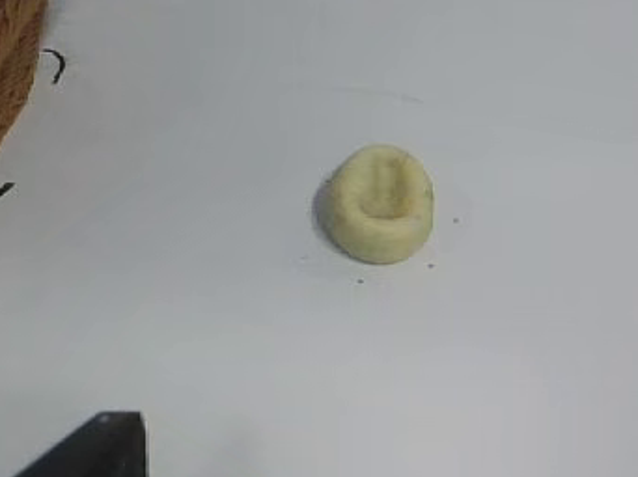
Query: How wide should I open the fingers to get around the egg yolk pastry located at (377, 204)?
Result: 6.1 centimetres
